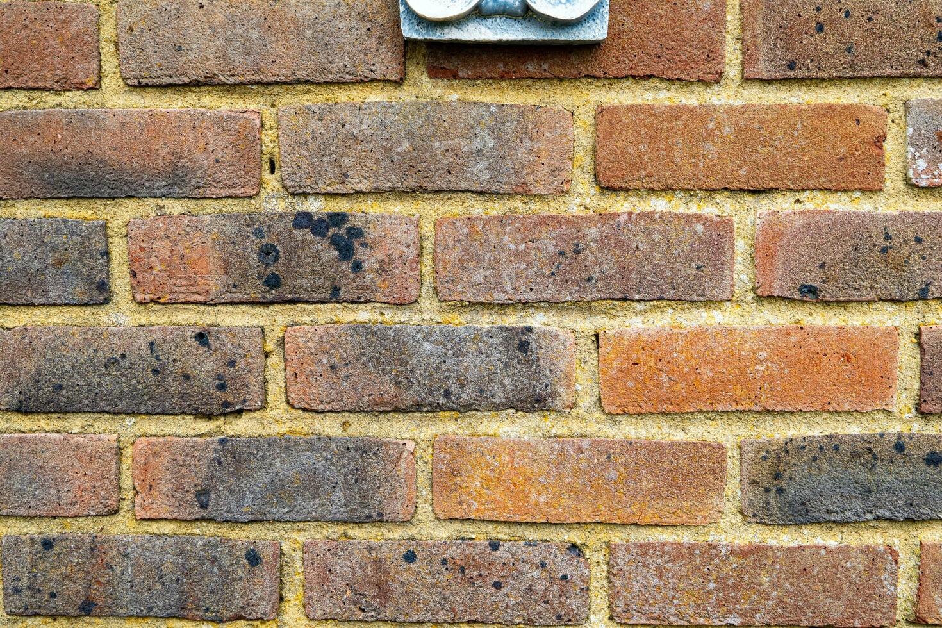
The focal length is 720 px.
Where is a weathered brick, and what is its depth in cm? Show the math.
Location: (749, 370)
Edges: (599, 370), (896, 367)
Size in the image = sqrt((896 - 599)**2 + (370 - 367)**2) = 297 px
Actual size ~ 21.5 cm
Distance from the camera = focal length * actual size / size in the image = 720 * 21.5 / 297 = 52.1 cm
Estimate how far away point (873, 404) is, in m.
0.524
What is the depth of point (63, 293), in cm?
53.2
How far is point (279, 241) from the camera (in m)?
0.528
